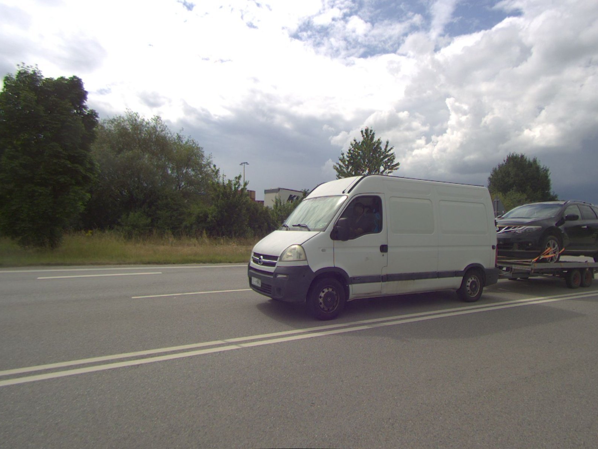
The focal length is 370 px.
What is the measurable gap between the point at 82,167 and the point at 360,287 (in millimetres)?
17315

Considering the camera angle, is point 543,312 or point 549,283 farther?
point 549,283

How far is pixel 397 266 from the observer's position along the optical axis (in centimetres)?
665

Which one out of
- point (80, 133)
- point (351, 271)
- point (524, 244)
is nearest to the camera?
point (351, 271)

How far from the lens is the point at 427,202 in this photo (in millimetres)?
7057

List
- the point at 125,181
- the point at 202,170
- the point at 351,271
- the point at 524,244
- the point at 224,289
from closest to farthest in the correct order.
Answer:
1. the point at 351,271
2. the point at 224,289
3. the point at 524,244
4. the point at 125,181
5. the point at 202,170

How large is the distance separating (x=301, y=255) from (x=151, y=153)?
2362cm

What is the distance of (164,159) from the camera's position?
103ft

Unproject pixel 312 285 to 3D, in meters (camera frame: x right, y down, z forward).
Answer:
(0.24, 1.06, 6.62)

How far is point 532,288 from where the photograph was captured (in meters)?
9.13

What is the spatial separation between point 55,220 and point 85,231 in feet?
21.5

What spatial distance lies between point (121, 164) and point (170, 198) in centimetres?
440

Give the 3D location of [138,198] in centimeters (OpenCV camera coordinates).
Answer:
(-1167, -179, 2688)

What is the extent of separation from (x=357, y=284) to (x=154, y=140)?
97.9 feet

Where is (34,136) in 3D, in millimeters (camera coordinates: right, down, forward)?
(-12723, -4042, 17743)

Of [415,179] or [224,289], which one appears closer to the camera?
[415,179]

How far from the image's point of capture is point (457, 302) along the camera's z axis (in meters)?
7.22

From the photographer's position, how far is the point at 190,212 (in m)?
27.4

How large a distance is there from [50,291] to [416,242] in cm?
726

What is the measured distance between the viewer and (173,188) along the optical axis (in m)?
28.9

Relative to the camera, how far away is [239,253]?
16.0 m

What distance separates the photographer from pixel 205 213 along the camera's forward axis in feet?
91.1

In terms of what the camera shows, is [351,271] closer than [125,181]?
Yes
